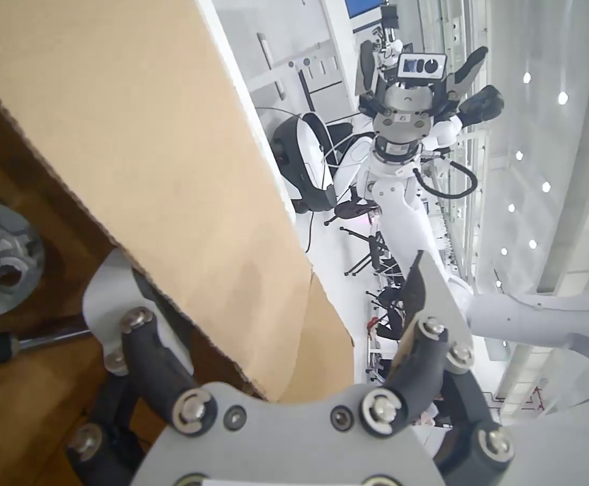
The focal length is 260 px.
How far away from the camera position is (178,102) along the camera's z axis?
0.357 ft

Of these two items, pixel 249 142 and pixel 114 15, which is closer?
pixel 114 15

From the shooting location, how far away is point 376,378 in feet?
12.61

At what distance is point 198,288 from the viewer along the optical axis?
0.360 ft

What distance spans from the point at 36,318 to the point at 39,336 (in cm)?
1.3

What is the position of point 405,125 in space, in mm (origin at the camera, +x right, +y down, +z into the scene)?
(142, -152, 323)

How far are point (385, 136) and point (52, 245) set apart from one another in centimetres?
37.9

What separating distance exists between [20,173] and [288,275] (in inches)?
8.03

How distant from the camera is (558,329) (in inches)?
16.23

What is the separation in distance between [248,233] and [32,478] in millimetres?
221

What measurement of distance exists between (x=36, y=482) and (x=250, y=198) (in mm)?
239

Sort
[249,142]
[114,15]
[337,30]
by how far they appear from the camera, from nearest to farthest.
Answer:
[114,15], [249,142], [337,30]

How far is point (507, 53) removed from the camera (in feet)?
17.03

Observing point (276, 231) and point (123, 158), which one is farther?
point (276, 231)

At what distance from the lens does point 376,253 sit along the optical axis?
3341mm

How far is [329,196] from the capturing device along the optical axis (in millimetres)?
1855

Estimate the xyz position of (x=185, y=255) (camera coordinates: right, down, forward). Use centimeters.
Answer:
(-4.6, 0.5, 10.6)

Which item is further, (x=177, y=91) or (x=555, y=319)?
(x=555, y=319)

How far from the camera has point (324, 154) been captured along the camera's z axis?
1.91 metres

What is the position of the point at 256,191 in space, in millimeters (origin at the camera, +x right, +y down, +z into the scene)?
(-24, -33, 161)

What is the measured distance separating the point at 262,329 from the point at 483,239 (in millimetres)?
7954

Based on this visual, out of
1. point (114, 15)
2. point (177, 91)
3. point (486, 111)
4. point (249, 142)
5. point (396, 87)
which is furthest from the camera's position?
point (486, 111)

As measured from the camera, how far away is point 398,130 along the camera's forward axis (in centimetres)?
33.1
